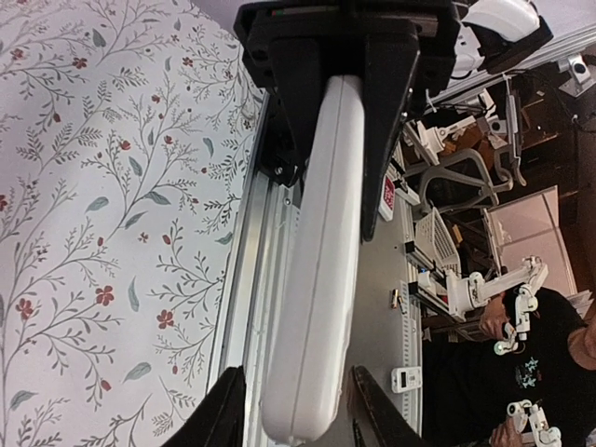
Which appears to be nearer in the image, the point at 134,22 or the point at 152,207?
the point at 152,207

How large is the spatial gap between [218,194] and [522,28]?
42.1 centimetres

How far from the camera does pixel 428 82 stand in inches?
5.50

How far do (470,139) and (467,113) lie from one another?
8.196 ft

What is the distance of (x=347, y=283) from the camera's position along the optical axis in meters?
0.073

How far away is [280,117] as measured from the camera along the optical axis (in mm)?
484

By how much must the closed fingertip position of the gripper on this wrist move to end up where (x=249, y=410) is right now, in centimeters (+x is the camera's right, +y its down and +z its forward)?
(-5.1, 15.7, 21.0)

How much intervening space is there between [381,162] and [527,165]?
4.466m

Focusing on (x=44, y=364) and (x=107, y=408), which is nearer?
(x=44, y=364)

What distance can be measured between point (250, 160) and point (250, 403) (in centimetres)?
31.2

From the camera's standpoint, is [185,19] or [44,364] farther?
[185,19]

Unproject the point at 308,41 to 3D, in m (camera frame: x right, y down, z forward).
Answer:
(0.005, -0.069, 0.111)

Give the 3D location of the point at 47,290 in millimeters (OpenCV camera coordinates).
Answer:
(-199, 58, 198)

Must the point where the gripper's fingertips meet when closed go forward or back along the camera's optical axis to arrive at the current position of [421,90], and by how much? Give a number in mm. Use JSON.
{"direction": "forward", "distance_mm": 54}

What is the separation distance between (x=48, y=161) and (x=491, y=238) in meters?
3.198

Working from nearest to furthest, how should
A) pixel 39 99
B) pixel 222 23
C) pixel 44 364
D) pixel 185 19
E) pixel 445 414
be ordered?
pixel 44 364 → pixel 39 99 → pixel 185 19 → pixel 222 23 → pixel 445 414

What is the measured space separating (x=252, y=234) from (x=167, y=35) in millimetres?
310

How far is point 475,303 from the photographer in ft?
2.813

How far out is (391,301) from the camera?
0.628 m

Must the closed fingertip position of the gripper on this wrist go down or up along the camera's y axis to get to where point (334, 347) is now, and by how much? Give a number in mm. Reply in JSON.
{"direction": "up", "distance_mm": 25}

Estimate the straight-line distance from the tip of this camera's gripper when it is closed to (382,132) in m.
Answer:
0.091

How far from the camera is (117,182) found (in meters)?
0.276

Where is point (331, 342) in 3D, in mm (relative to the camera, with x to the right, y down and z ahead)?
(8, 27, 64)

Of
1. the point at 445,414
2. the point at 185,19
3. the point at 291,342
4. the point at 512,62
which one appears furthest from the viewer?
the point at 445,414

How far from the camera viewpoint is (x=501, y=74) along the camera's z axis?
529mm

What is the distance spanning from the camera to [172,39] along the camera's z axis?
15.10 inches

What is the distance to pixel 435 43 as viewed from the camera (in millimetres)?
117
